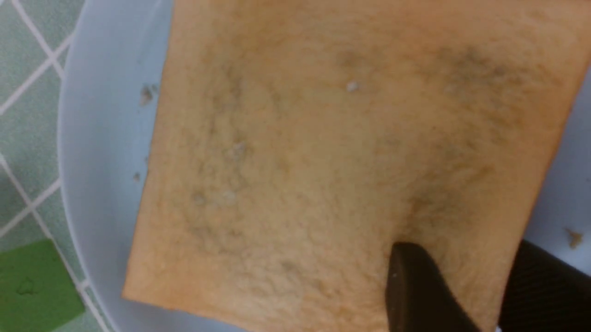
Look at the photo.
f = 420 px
<question>how far away is point (470, 102) from point (326, 89)
I need it in mm.</question>
<answer>34</answer>
<question>Point (319, 47) — depth? I need it in mm.</question>
<answer>106</answer>
<question>What's the distance from my viewpoint to point (348, 169)? I need it in mm.</question>
<answer>105</answer>
<question>What is the distance between the camera and point (388, 199)? I need it in mm.</question>
<answer>104</answer>
<question>Hey, which is nearer the camera, point (326, 89) or point (29, 95)?</question>
<answer>point (326, 89)</answer>
